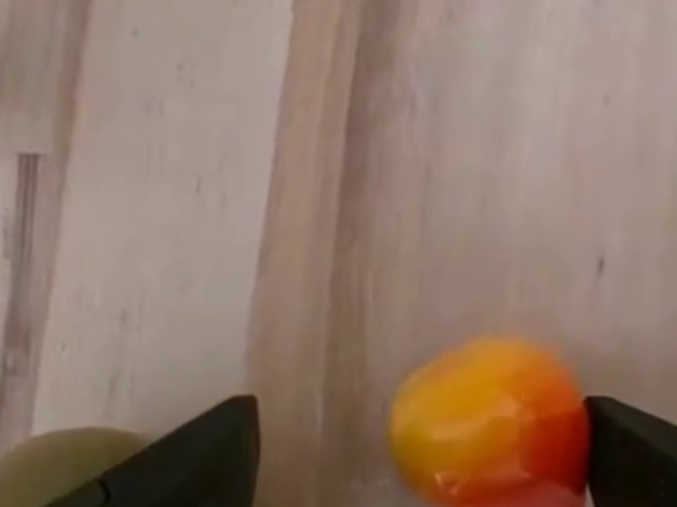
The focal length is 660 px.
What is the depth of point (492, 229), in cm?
11.8
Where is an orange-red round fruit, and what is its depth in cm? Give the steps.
Location: (488, 411)
Opposite edges: (390, 430), (588, 446)
Apparent size = sqrt((588 - 390)**2 + (446 - 430)**2) = 199 px
Physical size ~ 3.0 cm
Distance from the camera = focal length * physical size / apparent size = 660 * 3.0 / 199 = 9.9 cm
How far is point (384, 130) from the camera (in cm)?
12.0
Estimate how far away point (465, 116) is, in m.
0.118
